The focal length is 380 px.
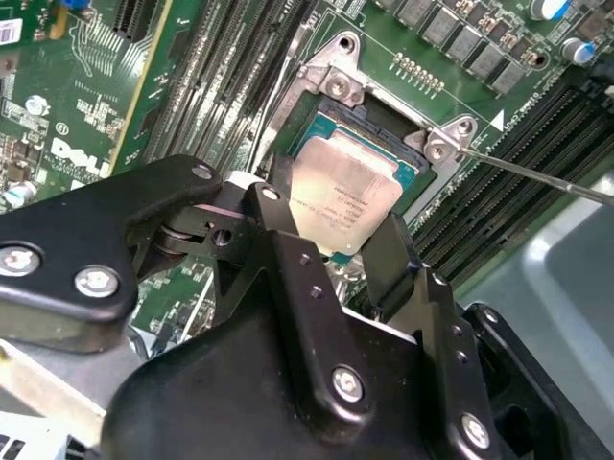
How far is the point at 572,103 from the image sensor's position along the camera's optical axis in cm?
13.9

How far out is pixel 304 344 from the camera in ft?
0.21

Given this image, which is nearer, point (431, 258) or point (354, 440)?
point (354, 440)

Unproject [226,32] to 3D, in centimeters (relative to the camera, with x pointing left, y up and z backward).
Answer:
(2.7, 6.8, -13.2)

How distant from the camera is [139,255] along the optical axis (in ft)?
0.29

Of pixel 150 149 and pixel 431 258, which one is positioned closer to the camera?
pixel 150 149

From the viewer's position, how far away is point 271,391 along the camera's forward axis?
0.06m

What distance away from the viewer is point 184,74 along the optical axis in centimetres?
13.9

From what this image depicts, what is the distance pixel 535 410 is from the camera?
8.9 centimetres

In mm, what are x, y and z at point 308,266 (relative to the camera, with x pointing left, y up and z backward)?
(-1, -9, -84)

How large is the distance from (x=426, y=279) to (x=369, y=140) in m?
0.06

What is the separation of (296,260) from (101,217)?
0.04m

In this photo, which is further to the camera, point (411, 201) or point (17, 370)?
point (411, 201)

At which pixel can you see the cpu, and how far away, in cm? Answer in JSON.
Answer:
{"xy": [345, 196], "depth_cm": 14.7}

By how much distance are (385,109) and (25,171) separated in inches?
6.16

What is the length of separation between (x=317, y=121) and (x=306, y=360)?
0.321 feet

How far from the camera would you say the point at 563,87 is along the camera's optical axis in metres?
0.13

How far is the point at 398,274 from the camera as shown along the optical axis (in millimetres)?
130
